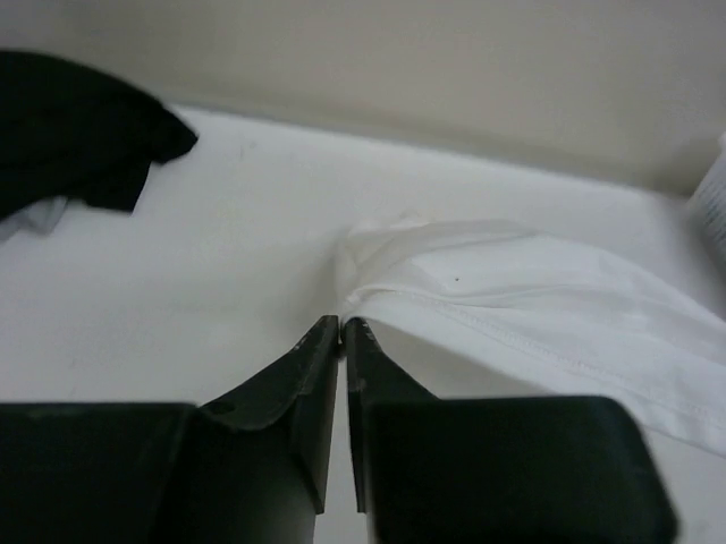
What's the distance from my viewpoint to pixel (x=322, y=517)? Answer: 0.082 m, roughly.
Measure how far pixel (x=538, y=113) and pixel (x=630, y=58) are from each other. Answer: Best guess: 0.108 m.
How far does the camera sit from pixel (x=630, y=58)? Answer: Roughly 0.494 m from the viewpoint.
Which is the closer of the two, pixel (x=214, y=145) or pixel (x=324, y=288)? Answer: Pixel (x=324, y=288), it seems.
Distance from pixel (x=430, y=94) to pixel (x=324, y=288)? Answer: 0.280 m or so.
